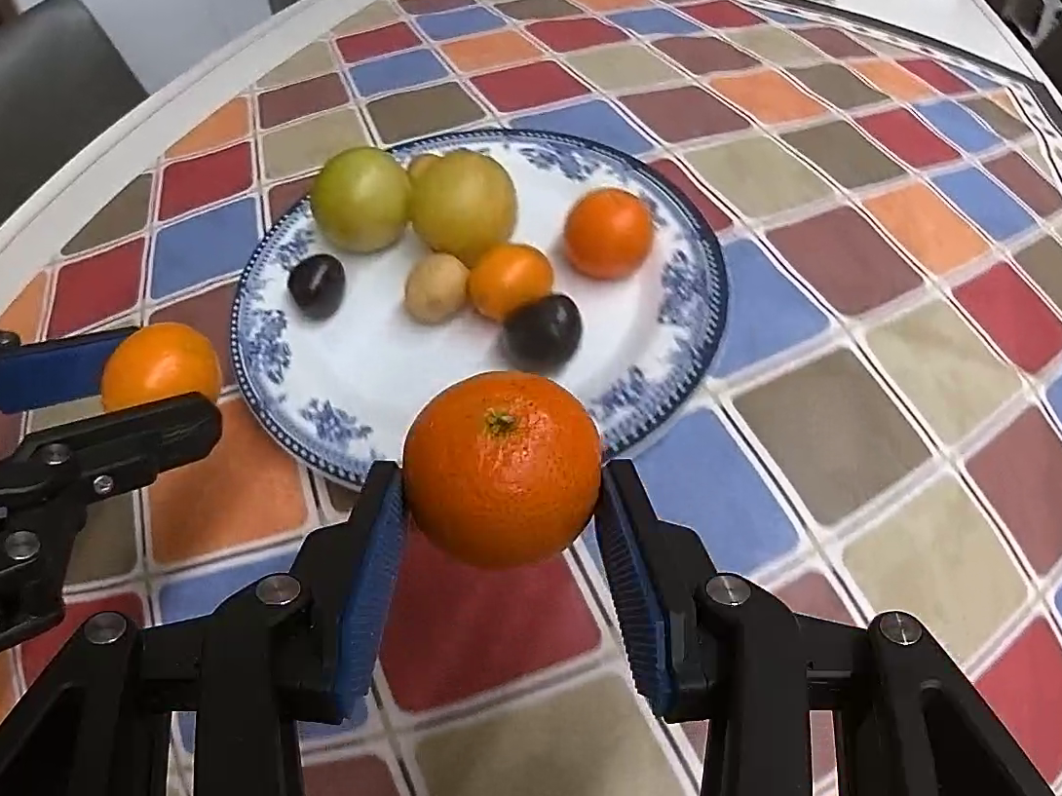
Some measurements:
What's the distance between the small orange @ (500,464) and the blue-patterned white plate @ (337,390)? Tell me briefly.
roughly 14.2 cm
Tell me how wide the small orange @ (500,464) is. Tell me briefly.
Approximately 3.8 cm.
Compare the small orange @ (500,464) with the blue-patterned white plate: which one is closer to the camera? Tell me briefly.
Closer: the small orange
